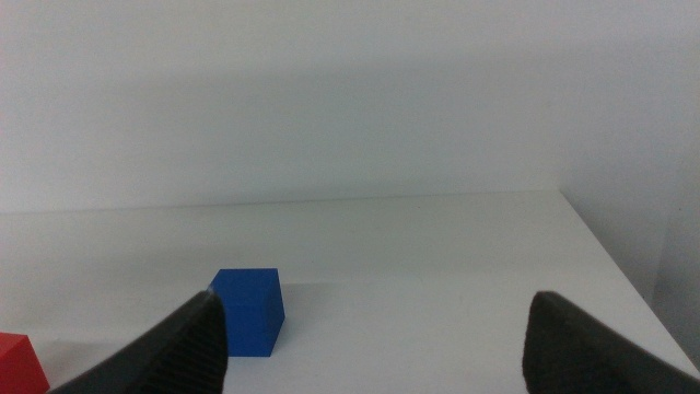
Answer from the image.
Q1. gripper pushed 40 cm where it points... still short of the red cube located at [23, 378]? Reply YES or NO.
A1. NO.

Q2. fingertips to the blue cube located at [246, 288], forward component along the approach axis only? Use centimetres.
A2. 24.1 cm.

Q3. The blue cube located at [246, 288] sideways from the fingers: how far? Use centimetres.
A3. Left by 8.7 cm.

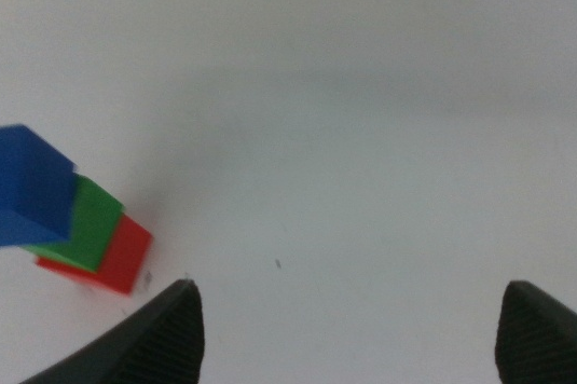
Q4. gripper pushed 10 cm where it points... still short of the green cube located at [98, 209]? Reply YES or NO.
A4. YES.

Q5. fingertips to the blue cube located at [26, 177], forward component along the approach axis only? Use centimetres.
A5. 14.1 cm.

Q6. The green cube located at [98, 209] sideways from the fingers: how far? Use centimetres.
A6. Left by 15.2 cm.

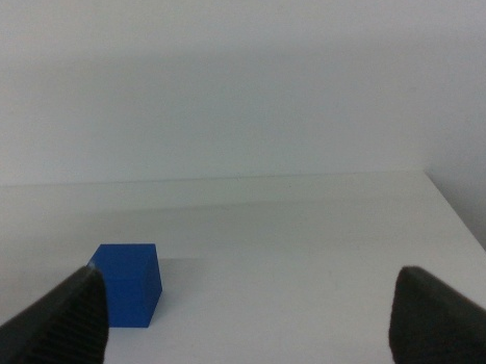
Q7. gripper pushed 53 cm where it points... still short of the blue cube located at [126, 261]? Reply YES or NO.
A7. NO.

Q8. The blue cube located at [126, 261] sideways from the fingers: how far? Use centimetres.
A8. Left by 8.8 cm.

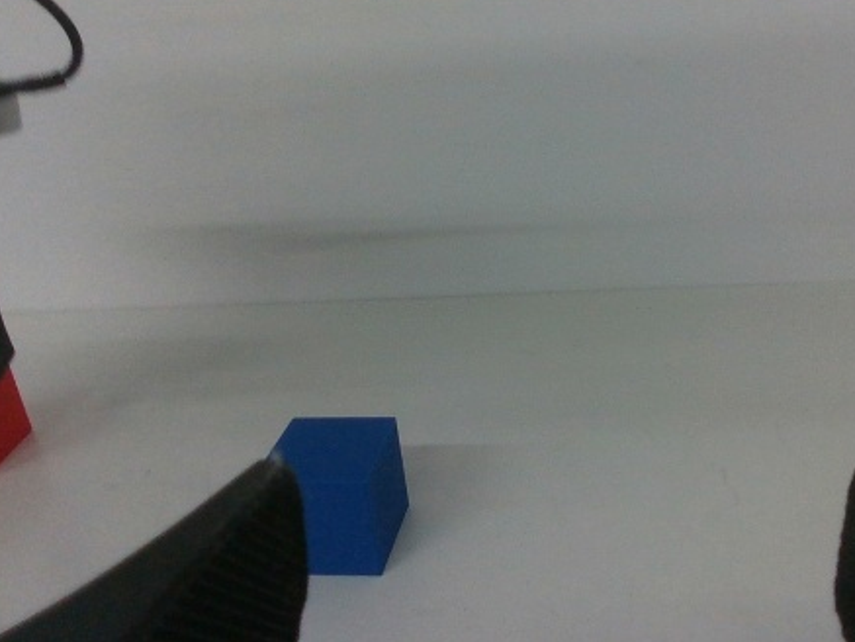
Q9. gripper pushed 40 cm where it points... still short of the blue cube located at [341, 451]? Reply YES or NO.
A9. NO.

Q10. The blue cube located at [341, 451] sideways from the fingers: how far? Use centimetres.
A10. Left by 8.7 cm.

